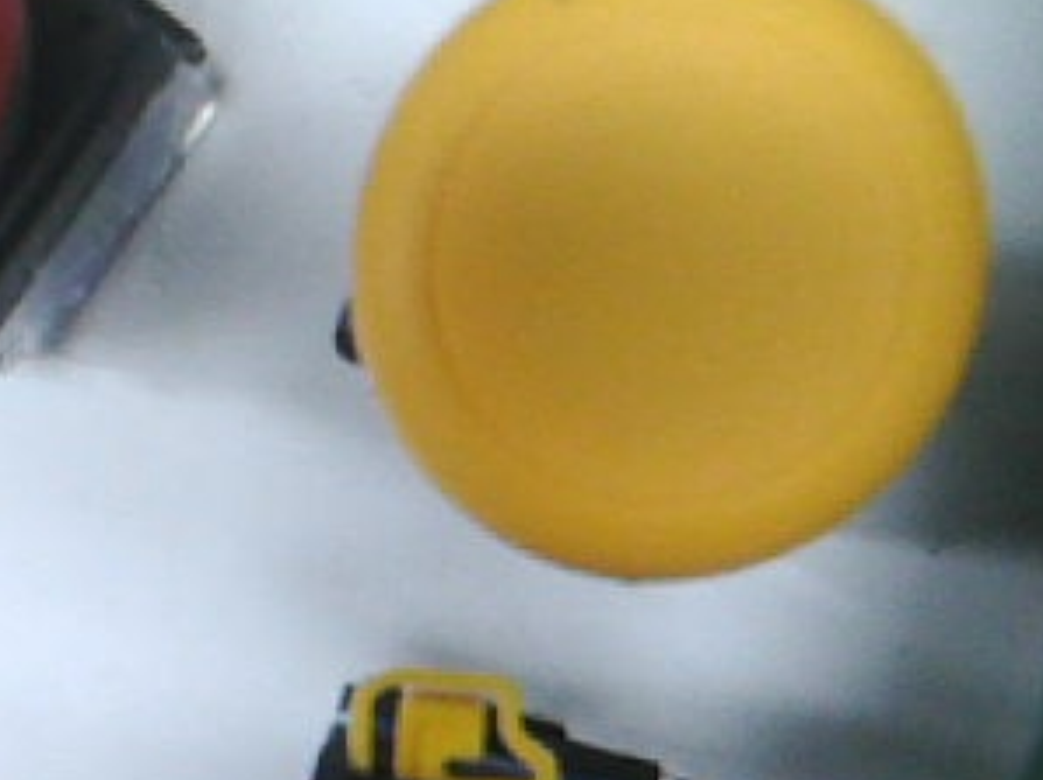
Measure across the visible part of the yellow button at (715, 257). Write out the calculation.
Physical size ≈ 3.8 cm
Edges: (358, 257), (985, 257)
Size in pixels = 985 - 358 = 627 px
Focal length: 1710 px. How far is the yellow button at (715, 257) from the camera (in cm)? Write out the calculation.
Depth = focal length × physical size / size in pixels = 1710 × 3.8 / 627 = 10.4 cm
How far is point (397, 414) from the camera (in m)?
0.109
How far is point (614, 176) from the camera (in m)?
0.103
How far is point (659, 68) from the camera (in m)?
0.101
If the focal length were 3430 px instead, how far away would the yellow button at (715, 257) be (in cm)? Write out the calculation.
Depth = focal length × physical size / size in pixels = 3430 × 3.8 / 627 = 20.8 cm
